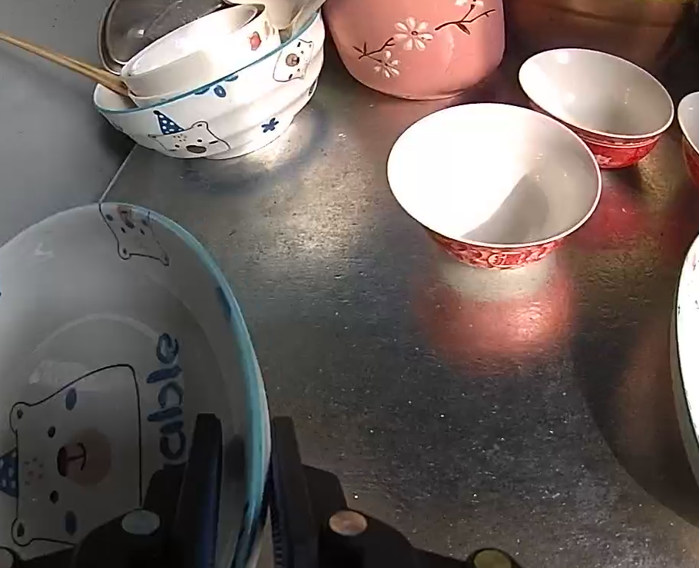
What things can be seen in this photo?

There are several bowls, some with bear drawings and some red and white, along with a pink container with white flowers and a pair of thin sticks.

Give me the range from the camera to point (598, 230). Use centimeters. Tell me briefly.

Depth: 26.1 centimeters.

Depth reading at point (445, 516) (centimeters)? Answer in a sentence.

Its depth is about 18.5 centimeters.

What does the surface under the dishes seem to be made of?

Grey metal

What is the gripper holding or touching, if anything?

Its jaws are on either side of the blue rim of a large white dish with a bear drawing.

